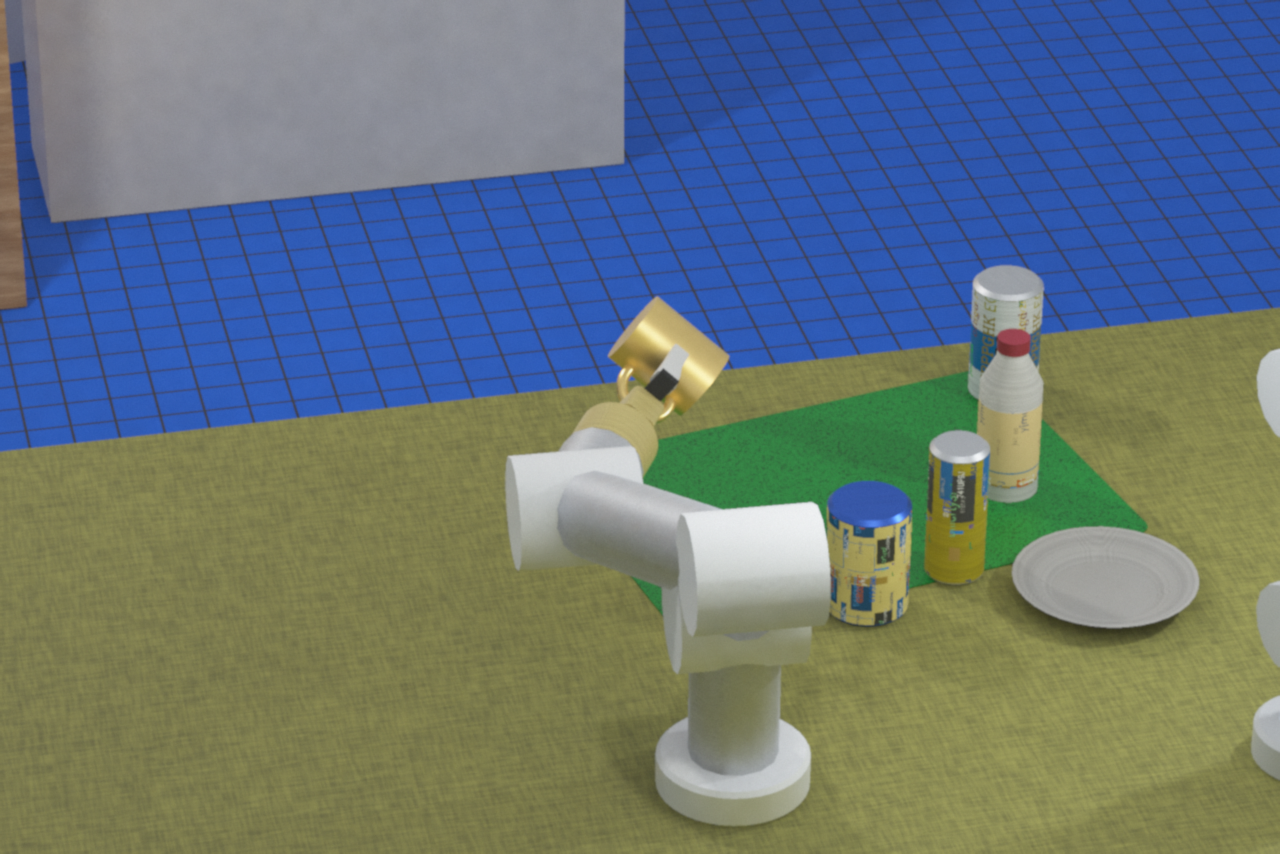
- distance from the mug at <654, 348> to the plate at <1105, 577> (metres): 0.45
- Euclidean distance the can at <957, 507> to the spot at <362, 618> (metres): 0.53
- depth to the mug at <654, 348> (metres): 4.01
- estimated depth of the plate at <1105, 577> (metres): 4.04
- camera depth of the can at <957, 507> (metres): 3.99
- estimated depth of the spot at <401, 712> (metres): 3.86
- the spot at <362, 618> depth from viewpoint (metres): 3.99
